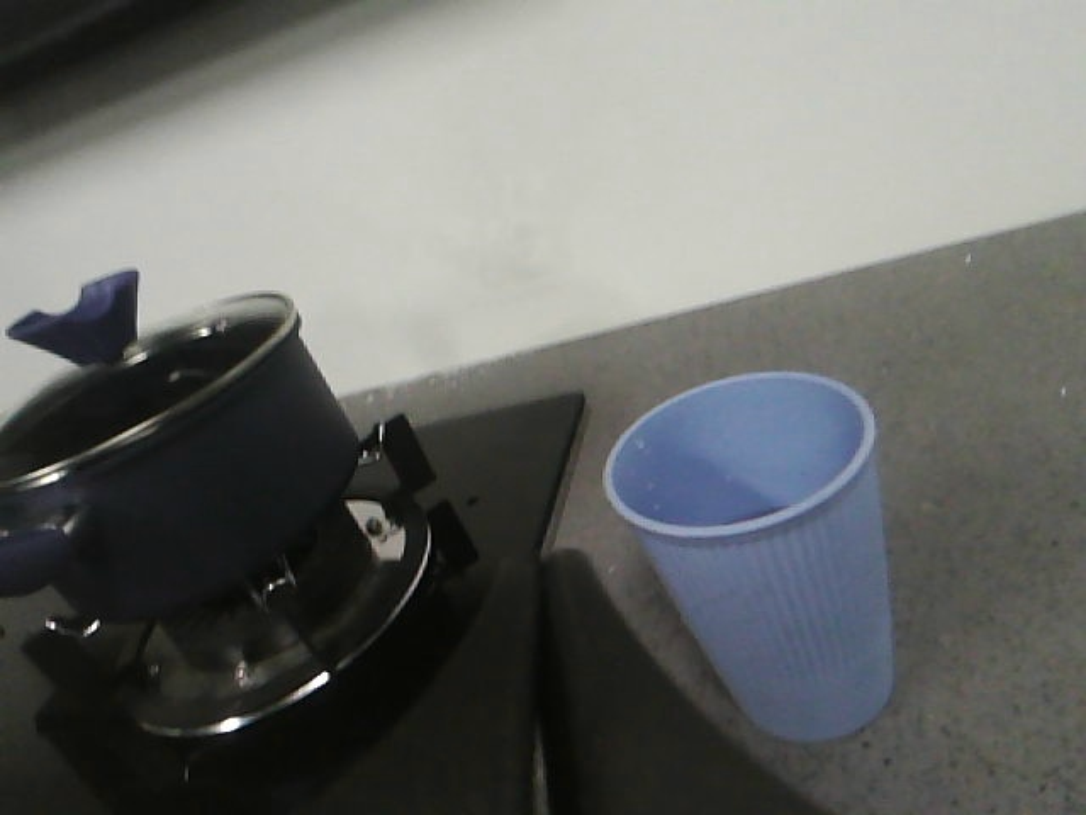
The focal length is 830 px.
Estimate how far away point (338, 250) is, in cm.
64.7
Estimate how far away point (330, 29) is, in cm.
56.4
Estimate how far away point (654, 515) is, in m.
0.284
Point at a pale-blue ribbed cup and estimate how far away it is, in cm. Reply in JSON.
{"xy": [744, 483], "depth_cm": 30.2}
